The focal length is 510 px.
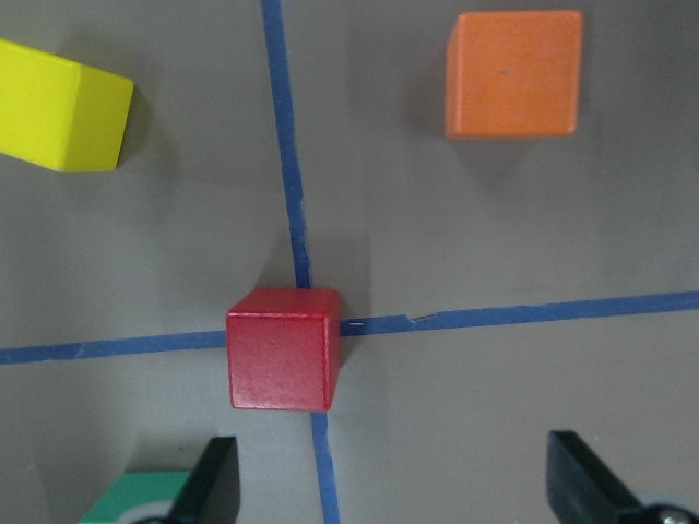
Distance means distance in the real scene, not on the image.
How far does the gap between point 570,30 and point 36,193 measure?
10.89 inches

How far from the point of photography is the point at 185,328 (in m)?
0.288

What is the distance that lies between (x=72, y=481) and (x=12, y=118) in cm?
21.9

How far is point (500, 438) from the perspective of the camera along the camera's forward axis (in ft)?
0.933

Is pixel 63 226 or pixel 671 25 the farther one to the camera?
pixel 63 226

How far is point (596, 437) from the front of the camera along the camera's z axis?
0.919ft

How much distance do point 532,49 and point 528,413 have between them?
0.187 metres

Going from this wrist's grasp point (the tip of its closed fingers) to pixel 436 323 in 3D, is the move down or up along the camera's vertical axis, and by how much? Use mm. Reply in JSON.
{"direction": "up", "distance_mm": 25}

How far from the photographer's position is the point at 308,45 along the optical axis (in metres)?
0.253

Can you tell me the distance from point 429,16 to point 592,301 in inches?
6.58

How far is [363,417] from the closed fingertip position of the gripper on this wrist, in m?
0.131

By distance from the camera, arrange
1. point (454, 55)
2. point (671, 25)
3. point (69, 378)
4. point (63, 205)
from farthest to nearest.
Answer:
1. point (69, 378)
2. point (63, 205)
3. point (671, 25)
4. point (454, 55)

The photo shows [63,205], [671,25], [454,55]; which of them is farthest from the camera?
[63,205]

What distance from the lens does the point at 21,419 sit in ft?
1.007

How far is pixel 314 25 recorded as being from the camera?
0.251m

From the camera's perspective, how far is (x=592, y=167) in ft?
0.833

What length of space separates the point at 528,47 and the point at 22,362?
31.9 cm

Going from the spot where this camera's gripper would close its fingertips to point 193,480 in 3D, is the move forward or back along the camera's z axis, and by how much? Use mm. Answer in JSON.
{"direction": "back", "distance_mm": 40}

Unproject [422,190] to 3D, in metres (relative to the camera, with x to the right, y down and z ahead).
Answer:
(0.037, -0.038, 0.262)

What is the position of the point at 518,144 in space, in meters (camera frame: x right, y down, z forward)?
(0.084, -0.060, 0.255)

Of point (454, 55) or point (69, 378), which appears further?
point (69, 378)

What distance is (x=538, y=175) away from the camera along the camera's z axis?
0.257 m

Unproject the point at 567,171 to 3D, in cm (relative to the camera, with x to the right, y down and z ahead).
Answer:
(10.9, -4.6, 25.5)

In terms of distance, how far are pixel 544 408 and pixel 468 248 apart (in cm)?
10.0

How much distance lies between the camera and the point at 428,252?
0.880ft

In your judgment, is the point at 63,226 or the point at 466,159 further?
the point at 63,226

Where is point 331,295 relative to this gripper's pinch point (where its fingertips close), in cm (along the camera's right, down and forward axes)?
(-2.2, -4.1, 10.4)
